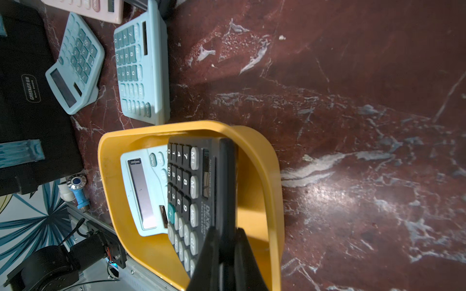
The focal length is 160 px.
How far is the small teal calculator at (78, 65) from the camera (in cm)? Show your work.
Actual span ≈ 15.1 cm
Edges: (62, 107), (92, 32)
Span in the image = sqrt((92 - 62)^2 + (107 - 32)^2) = 81 px
Depth = focal length * actual span / span in the image = 160 * 15.1 / 81 = 29.8 cm
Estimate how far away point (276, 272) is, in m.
0.110
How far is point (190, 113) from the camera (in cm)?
21.2
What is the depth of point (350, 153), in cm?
13.1
